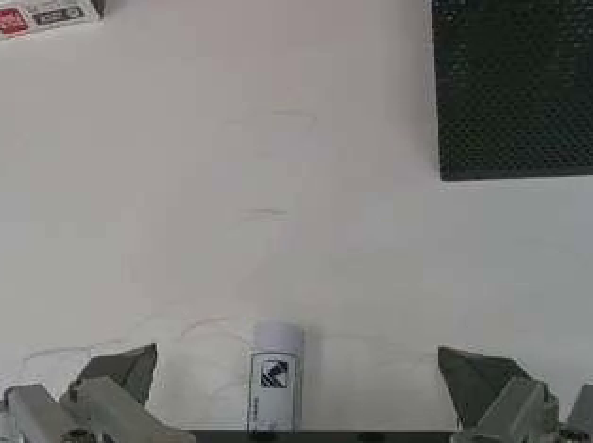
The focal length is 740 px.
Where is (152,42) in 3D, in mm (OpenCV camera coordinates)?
(-66, -83, 336)

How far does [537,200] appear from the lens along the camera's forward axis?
260 millimetres

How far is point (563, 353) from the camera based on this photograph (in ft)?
0.77

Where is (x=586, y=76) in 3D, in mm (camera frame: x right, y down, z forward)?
(84, -42, 217)

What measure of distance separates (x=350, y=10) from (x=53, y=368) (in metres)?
0.19

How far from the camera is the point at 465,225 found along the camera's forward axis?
0.26m

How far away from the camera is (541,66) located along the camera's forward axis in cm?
21.5

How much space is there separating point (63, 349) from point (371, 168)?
131 mm

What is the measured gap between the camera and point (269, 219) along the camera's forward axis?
27.8 centimetres

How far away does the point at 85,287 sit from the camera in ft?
0.91

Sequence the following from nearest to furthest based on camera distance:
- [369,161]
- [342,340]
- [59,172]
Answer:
[342,340], [369,161], [59,172]

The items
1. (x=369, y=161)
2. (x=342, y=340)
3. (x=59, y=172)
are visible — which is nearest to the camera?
(x=342, y=340)

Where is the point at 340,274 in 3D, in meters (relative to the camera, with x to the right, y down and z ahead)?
(0.015, 0.018, 0.261)

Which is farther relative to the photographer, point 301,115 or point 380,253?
point 301,115

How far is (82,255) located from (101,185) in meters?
0.03

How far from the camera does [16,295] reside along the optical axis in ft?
0.93

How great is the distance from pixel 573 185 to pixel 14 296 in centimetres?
21.0

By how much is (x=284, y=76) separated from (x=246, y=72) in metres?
0.02

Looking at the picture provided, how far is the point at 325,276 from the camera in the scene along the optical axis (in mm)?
262

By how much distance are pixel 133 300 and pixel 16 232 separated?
2.55 inches

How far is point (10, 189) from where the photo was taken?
309 millimetres

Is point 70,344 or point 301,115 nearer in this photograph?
point 70,344
